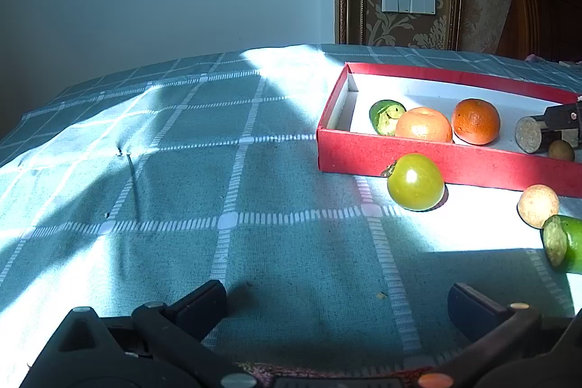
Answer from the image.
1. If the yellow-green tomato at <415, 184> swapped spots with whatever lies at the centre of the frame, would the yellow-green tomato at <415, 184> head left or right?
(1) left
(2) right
1
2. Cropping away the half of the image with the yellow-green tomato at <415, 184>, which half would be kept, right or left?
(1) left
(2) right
1
